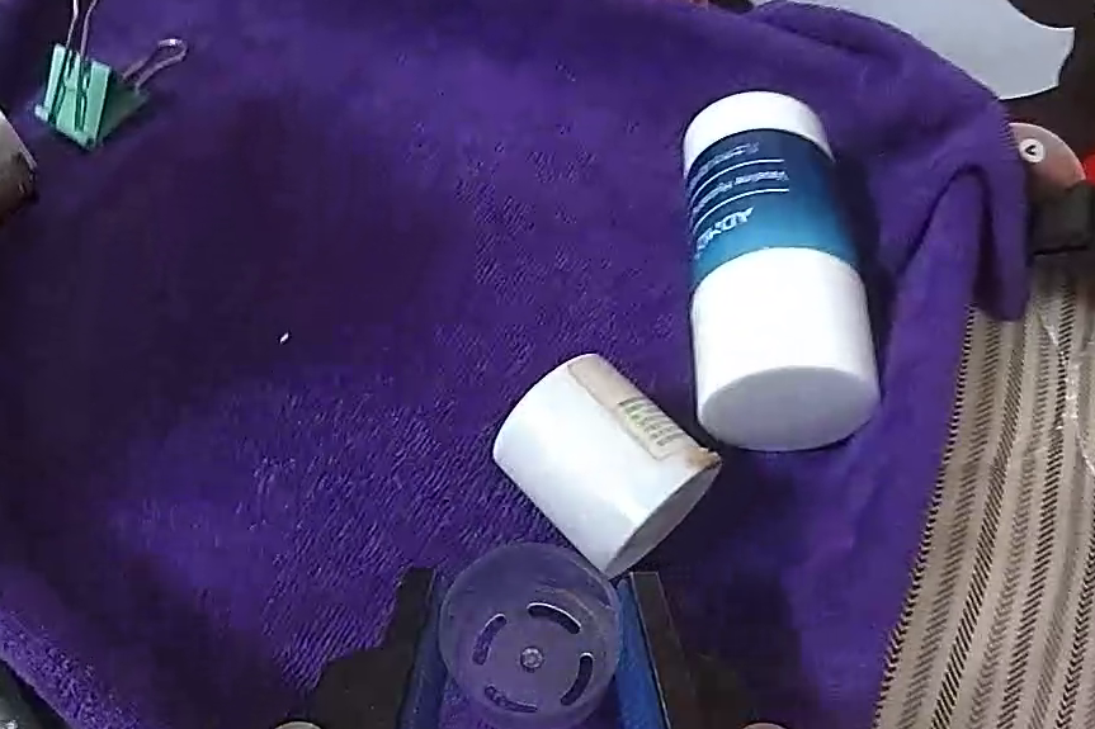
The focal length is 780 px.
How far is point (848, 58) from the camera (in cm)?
17.0
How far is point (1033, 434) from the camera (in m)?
0.16
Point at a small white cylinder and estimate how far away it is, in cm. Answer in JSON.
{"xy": [605, 467], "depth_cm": 12.9}
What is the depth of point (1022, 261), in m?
0.16
